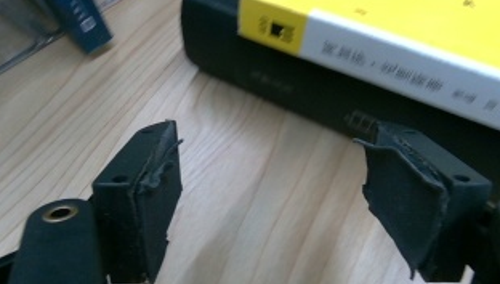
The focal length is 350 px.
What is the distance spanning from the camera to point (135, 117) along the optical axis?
0.494 ft

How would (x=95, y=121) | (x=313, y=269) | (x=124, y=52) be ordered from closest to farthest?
(x=313, y=269) → (x=95, y=121) → (x=124, y=52)

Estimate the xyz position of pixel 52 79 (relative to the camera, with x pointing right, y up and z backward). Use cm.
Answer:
(-9.3, 2.9, -16.4)

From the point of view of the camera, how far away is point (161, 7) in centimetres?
19.3

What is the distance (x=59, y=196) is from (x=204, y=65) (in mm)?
78

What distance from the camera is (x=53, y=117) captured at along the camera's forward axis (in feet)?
0.49

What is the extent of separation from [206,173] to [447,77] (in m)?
0.09

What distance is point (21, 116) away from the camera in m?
0.15

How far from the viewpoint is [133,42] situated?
177 millimetres

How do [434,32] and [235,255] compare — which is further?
[235,255]

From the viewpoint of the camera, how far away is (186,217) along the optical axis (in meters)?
0.12

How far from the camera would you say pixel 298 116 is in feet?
0.49

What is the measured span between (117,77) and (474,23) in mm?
141

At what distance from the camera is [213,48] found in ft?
0.46

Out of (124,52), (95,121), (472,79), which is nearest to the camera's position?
(472,79)

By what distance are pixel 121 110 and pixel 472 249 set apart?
0.447 ft

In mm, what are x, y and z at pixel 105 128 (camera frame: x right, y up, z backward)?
(-61, 5, -147)

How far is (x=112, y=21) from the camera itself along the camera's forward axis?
186 mm

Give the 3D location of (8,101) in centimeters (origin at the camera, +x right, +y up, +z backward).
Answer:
(-10.8, 1.8, -15.6)

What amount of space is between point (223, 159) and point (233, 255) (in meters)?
0.04

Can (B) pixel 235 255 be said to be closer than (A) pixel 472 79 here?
No

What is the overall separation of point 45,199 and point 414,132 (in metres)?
0.13
